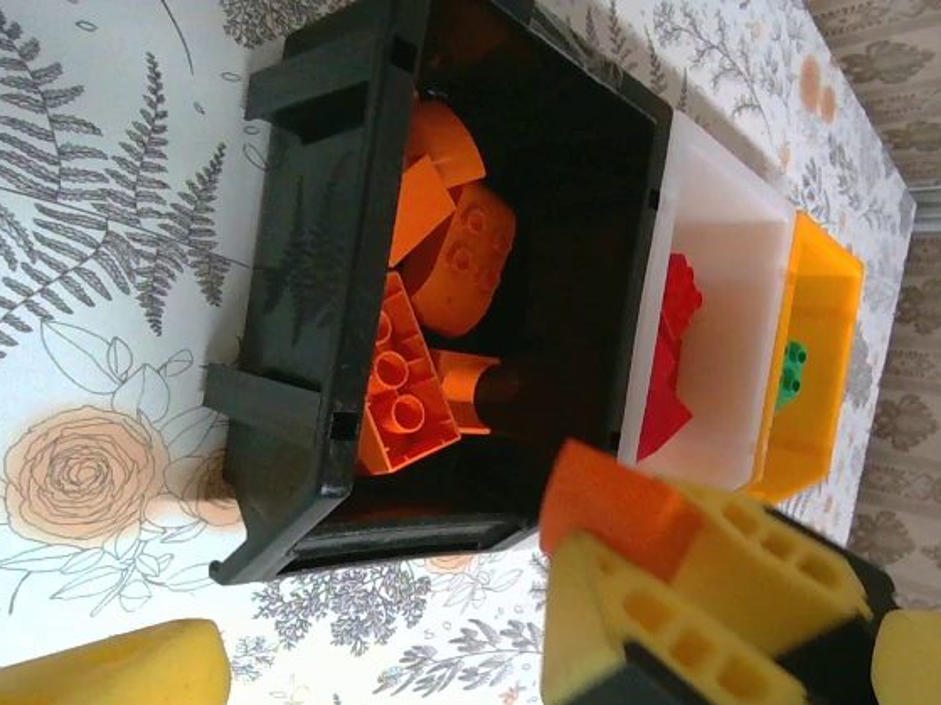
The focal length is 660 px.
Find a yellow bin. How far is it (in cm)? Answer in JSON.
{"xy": [822, 298], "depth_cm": 42.1}
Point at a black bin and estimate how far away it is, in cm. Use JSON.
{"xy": [571, 135], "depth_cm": 25.0}
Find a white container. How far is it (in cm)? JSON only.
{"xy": [721, 217], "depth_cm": 33.1}
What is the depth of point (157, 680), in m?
0.08
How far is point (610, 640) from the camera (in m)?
0.14
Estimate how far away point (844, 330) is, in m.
0.41
